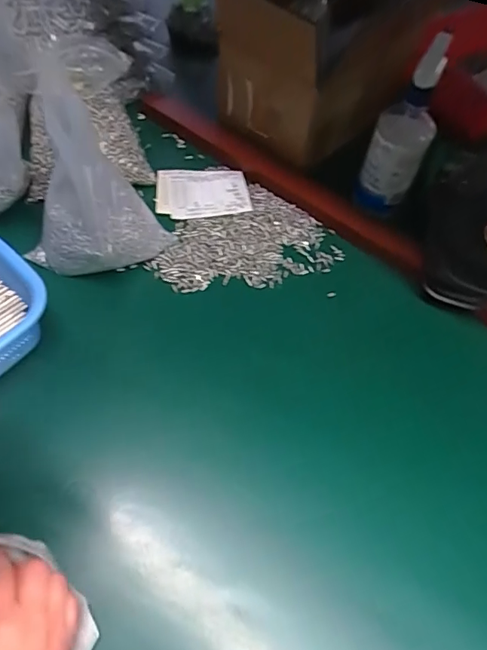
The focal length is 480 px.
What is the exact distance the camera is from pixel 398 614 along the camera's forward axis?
61.6 centimetres

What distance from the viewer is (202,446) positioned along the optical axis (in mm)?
587

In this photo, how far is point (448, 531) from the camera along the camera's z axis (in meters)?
0.624

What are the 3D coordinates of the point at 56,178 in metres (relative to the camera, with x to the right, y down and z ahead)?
(-0.200, -0.157, 0.518)

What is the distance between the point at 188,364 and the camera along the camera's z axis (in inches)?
23.38

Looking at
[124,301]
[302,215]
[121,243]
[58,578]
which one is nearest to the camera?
[58,578]

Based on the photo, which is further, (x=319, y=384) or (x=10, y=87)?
(x=10, y=87)

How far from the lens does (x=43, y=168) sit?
632 millimetres

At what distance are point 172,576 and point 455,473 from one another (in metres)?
0.385

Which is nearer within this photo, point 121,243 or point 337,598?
point 121,243

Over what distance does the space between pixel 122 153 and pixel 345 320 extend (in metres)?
0.362

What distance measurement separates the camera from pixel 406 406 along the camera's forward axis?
606 mm

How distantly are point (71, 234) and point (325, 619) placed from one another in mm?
571

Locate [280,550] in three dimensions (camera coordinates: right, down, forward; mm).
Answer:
(49, 294, 630)

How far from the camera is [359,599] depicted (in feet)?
2.049

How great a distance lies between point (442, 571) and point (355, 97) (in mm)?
637

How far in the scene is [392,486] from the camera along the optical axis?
62.6cm

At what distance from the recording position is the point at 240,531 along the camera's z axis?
62.2 centimetres

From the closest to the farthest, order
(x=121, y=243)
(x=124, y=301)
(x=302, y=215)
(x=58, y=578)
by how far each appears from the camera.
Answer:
(x=58, y=578) → (x=121, y=243) → (x=124, y=301) → (x=302, y=215)

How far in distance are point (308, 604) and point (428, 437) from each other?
0.266 metres

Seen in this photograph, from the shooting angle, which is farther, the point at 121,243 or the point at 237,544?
the point at 237,544

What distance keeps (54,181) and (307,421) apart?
40.2cm

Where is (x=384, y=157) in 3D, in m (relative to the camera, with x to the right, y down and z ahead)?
(0.171, -0.205, 0.589)
